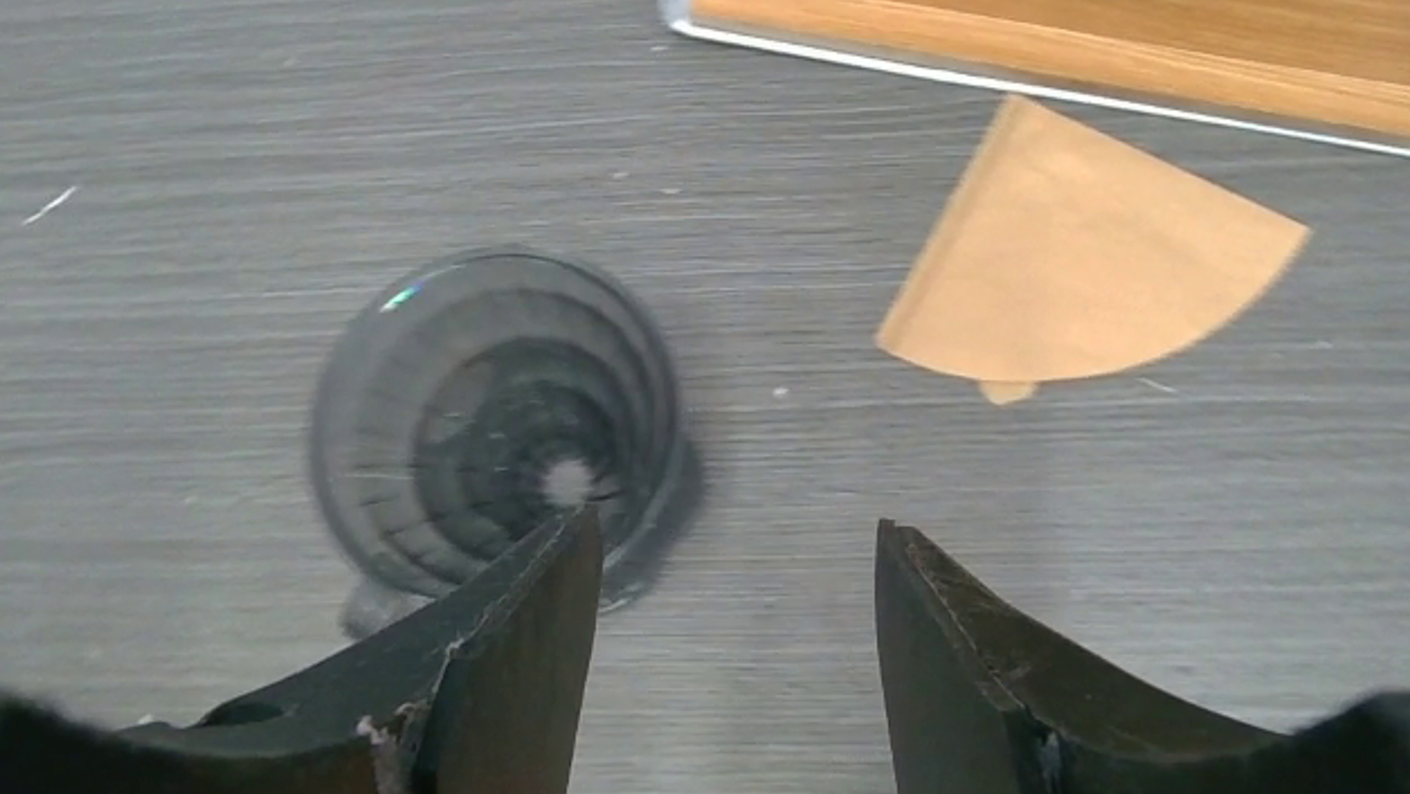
I'm about to grab the brown filter at column 1094, row 259. How wide is it?
1) 10.1 cm
2) 7.1 cm
1
I'd like the distance from the camera to the brown filter at column 1094, row 259.
1) 35.0 cm
2) 10.6 cm
3) 5.8 cm
4) 19.3 cm
1
